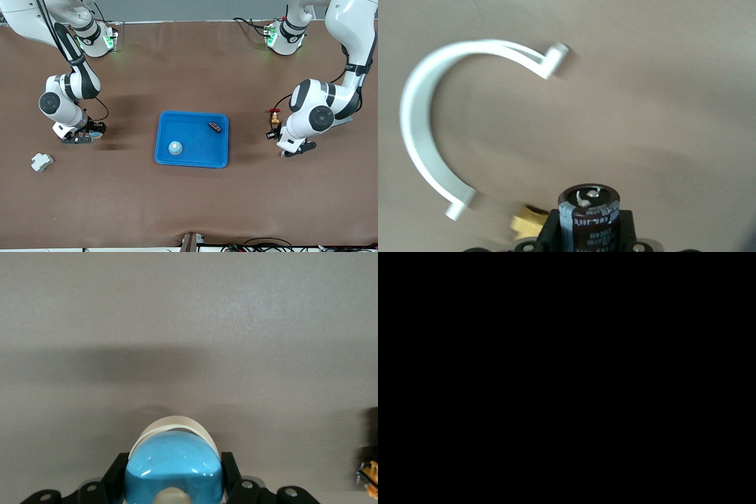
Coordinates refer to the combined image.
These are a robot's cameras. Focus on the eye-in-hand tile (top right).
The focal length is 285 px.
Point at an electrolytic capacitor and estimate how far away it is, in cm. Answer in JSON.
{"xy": [590, 235], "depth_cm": 12.5}
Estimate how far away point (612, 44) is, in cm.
23.5
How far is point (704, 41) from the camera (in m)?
0.230
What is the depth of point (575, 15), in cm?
23.0
